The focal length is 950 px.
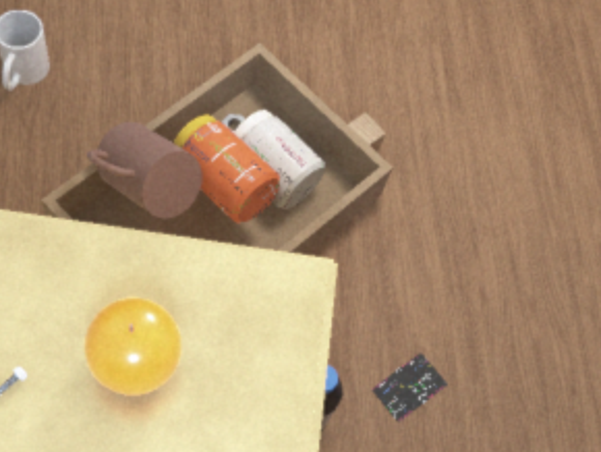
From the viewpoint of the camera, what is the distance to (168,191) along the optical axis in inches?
45.60

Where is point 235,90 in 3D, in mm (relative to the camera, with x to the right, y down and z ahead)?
(-94, -192, 1369)

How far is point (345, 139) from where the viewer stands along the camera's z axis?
1.308 metres

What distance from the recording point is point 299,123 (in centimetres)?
137.6

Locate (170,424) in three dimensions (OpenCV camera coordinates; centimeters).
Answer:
(-9.3, 14.3, 67.5)

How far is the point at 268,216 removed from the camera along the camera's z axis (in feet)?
4.293

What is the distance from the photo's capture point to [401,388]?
1.224 meters

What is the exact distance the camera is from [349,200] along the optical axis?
1.253m

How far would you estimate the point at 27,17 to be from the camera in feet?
4.335

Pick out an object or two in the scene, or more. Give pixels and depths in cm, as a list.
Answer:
- jar [229, 168]: 117.9 cm
- mug [25, 59]: 130.7 cm

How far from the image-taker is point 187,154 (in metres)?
1.155
